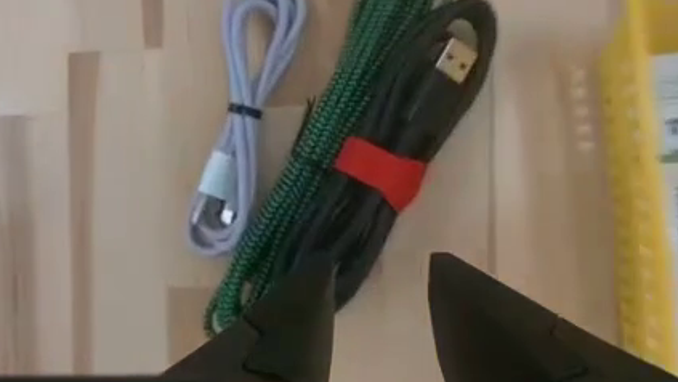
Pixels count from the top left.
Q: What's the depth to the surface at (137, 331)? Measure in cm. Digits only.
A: 22.1
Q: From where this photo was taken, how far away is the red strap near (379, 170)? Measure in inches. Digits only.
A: 7.3
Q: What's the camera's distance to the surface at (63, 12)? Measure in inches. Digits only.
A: 8.8
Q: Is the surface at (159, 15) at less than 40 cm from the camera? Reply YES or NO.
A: YES
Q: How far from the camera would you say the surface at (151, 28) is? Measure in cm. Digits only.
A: 22.0
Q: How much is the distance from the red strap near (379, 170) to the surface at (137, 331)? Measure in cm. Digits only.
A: 12.5
